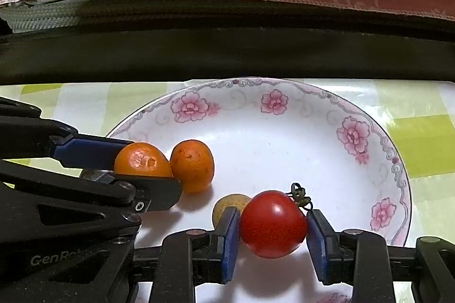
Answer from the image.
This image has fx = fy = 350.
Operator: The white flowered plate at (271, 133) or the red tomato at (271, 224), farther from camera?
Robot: white flowered plate
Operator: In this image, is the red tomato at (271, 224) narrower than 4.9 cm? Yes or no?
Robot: Yes
